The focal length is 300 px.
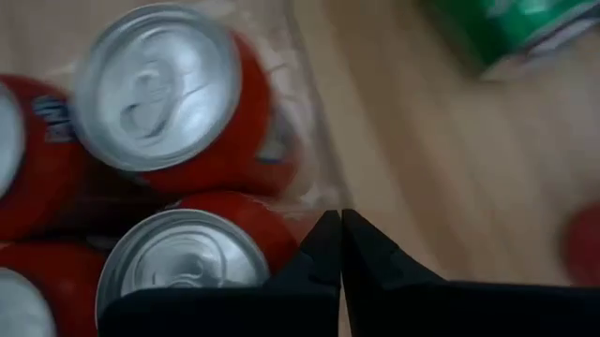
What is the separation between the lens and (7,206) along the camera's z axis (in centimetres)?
9.9

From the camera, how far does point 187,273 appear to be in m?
0.093

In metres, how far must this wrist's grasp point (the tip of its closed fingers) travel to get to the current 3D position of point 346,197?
0.097

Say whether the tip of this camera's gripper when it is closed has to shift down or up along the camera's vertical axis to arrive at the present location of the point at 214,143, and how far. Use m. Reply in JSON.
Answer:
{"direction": "up", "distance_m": 0.027}

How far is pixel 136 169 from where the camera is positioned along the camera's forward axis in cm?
9.9

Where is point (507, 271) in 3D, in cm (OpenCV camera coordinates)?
(12.7, 6.4, 18.8)

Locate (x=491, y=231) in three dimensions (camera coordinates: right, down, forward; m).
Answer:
(0.119, 0.040, 0.192)

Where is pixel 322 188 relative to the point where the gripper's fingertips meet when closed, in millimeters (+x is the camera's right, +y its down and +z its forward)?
(2, -5, 98)

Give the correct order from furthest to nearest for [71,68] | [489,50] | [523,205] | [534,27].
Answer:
[71,68] > [523,205] > [489,50] > [534,27]

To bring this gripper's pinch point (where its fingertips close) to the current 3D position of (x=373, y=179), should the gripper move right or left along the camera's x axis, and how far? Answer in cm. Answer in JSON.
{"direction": "right", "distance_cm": 3.6}

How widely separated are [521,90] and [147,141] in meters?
0.225

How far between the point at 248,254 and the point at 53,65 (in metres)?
0.265

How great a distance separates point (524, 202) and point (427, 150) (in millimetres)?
68

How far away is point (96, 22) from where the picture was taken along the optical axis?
0.245 m

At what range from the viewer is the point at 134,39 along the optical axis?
0.105 metres

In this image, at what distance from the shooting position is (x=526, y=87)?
0.200 metres

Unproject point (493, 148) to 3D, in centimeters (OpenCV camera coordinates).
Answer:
(12.4, -1.3, 19.8)

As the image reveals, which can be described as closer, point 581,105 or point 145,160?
point 145,160

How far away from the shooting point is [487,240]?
0.191 m

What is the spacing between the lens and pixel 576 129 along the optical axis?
0.193 m

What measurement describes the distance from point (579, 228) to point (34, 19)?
0.428 meters

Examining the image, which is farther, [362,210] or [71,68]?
[71,68]

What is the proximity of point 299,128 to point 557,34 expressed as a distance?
151 millimetres

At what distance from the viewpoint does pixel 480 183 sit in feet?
0.643

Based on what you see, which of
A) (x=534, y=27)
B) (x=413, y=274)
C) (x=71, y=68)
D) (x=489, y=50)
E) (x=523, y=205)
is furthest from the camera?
(x=71, y=68)

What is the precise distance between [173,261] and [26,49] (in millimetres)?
276

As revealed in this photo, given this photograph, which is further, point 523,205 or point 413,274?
point 523,205
